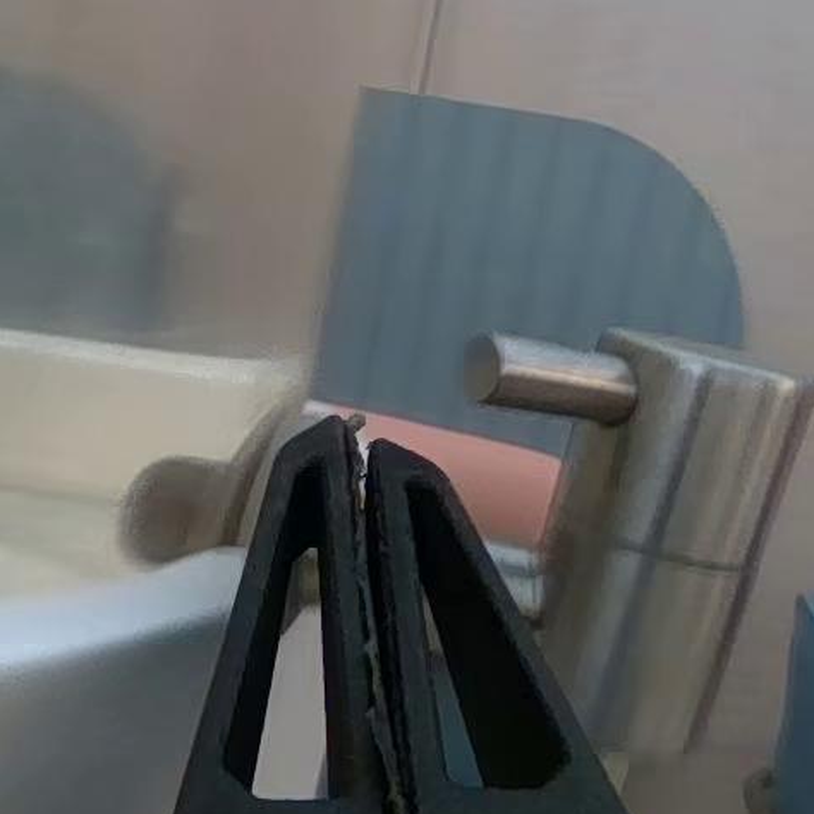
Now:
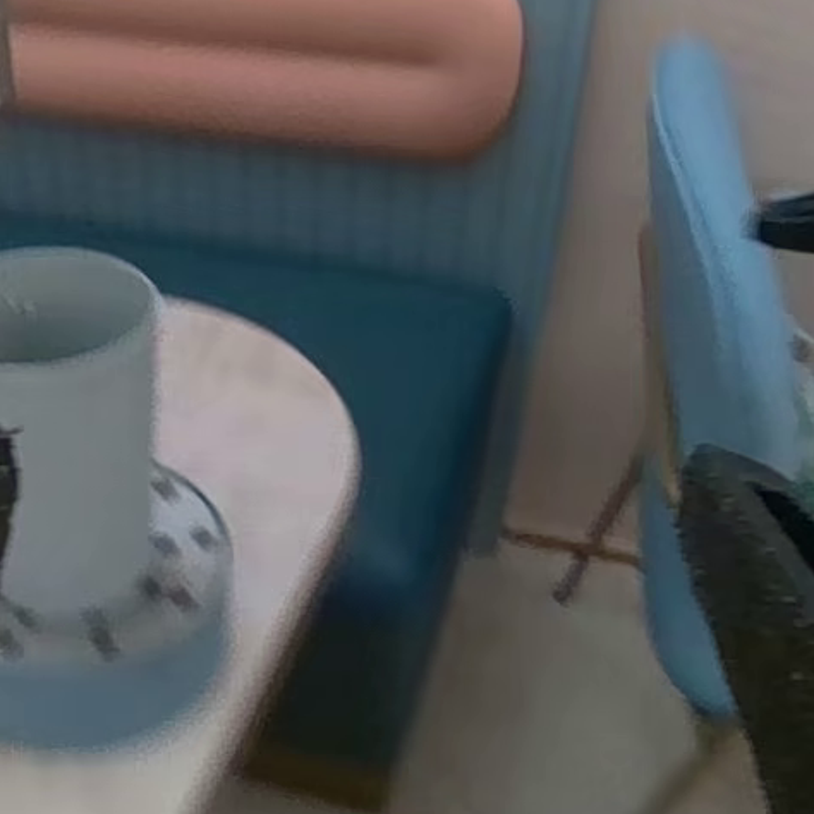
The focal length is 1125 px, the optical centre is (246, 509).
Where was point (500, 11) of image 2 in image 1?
hidden
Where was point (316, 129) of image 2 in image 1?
hidden
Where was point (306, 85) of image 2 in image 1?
hidden
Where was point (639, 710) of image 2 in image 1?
out of view
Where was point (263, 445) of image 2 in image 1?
out of view
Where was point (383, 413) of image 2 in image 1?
out of view
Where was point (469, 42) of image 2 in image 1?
hidden
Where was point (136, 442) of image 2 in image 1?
out of view
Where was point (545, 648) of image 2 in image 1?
out of view
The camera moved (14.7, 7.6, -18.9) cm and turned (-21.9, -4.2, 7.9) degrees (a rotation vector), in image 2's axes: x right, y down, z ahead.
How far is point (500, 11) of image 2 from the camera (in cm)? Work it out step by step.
Same point in image 1: hidden, so can't triangulate
Depth by eye ≈ 116.8 cm
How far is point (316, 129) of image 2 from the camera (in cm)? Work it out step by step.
Same point in image 1: hidden, so can't triangulate
Depth by eye ≈ 128.7 cm
